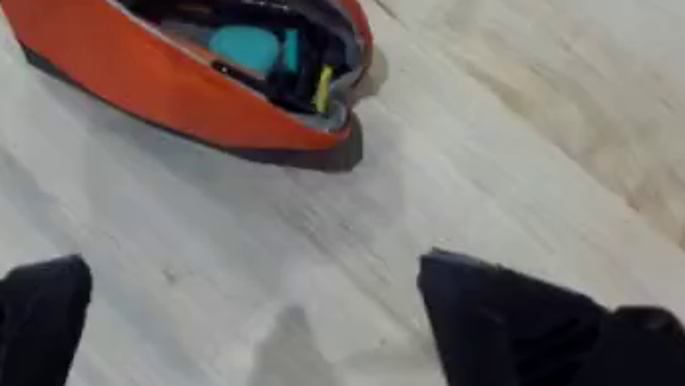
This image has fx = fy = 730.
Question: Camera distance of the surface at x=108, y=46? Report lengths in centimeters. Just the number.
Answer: 38.3

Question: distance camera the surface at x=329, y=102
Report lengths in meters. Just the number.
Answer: 0.424

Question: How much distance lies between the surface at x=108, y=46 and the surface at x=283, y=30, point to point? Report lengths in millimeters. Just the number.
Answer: 103

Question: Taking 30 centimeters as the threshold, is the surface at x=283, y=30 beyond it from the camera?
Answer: yes

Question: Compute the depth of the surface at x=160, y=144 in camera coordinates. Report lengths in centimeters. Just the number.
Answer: 45.2

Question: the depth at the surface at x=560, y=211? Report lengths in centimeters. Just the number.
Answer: 42.9

